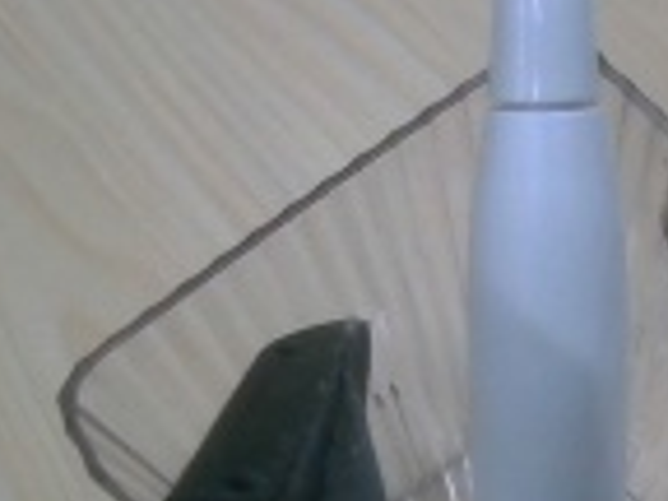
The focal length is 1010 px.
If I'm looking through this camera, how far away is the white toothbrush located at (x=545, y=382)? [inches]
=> About 5.2 in.
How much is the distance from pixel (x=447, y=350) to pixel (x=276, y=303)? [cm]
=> About 5.1 cm.
